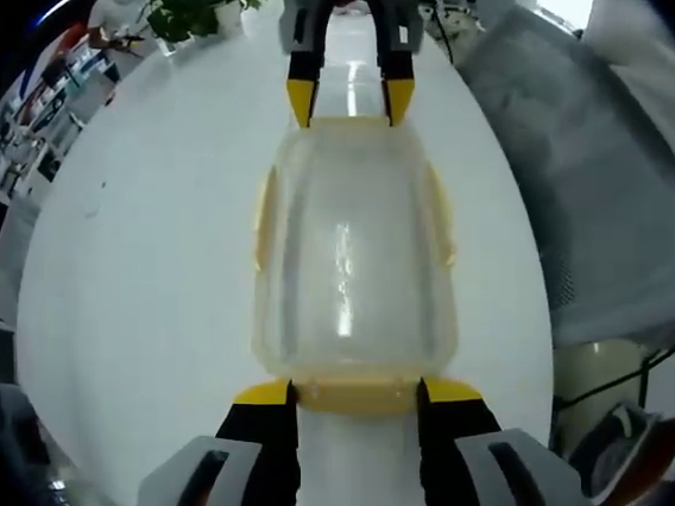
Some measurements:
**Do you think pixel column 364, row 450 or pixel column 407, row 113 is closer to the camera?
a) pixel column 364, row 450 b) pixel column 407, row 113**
a)

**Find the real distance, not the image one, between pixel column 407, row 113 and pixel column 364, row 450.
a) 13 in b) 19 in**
a)

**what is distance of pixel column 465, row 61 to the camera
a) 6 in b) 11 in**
b)

